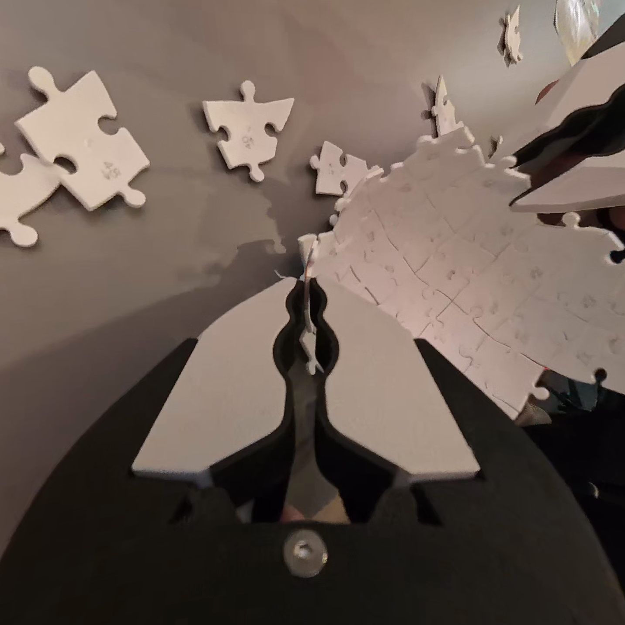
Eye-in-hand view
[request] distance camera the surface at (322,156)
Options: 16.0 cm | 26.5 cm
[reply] 16.0 cm
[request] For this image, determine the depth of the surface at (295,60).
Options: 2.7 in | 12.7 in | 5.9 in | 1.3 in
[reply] 5.9 in
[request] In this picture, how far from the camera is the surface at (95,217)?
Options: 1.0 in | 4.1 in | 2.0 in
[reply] 4.1 in
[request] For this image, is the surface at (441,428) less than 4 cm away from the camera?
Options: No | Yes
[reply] No
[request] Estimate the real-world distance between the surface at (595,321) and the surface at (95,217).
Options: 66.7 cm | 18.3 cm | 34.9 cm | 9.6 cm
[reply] 18.3 cm
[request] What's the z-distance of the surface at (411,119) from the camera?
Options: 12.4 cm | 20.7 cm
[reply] 20.7 cm
